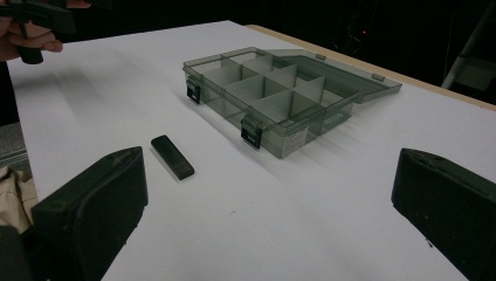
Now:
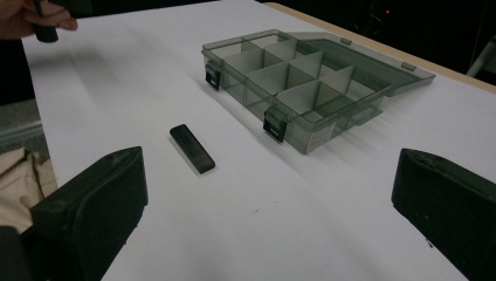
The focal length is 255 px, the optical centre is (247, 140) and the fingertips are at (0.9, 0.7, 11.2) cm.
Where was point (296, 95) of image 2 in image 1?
[270, 104]
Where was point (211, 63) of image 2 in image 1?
[191, 79]
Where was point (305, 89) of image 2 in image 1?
[279, 98]
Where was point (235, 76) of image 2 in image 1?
[214, 89]
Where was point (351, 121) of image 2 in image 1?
[323, 126]
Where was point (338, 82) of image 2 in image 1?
[311, 92]
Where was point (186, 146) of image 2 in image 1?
[167, 155]
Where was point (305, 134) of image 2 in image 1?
[279, 138]
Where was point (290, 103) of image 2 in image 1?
[266, 112]
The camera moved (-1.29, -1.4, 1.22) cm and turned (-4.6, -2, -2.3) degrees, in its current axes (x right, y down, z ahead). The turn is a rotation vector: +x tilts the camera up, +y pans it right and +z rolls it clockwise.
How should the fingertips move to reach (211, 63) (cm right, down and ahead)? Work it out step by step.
In image 1: (191, 79)
Lens distortion: small
Without the rotation = (191, 79) rotated by (4.6, 2, 2.3) degrees = (202, 55)
Shift in x = 202 - 211 = -9 px, too small to triangulate
Estimated depth: about 31.2 cm
Right of the camera: about -4.5 cm
Down from the camera: about -9.3 cm
Offset = (right, down, depth) - fingertips = (-4.5, -9.3, 31.2) - (0.9, 0.7, 11.2) = (-5.4, -10.0, 20.0) cm
If I closed now, would that point be between the fingertips? no
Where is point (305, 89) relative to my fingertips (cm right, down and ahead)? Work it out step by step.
In image 1: (279, 98)
Lens distortion: small
Without the rotation = (279, 98) rotated by (4.6, 2, 2.3) degrees = (291, 78)
Shift in x = 291 - 305 = -14 px
Pixels from centre = 291 - 247 = 44 px
Depth = (focal length * move right - pixels from centre * move ahead) / shift = (255 * (-1.29) - 44 * 1.22) / (-14) = (-328.95 - 53.68) / (-14) = -382.63 / (-14) = 27.3 cm
Right of the camera = (x - centre x) * depth / focal length = (305 - 247) * 27.3 / 255 = 6.2 cm
Down from the camera = (y - centre y) * depth / focal length = (89 - 140) * 27.3 / 255 = -5.5 cm
Offset = (right, down, depth) - fingertips = (6.2, -5.5, 27.3) - (0.9, 0.7, 11.2) = (5.3, -6.2, 16.1) cm
If I closed now, would that point be between the fingertips? no
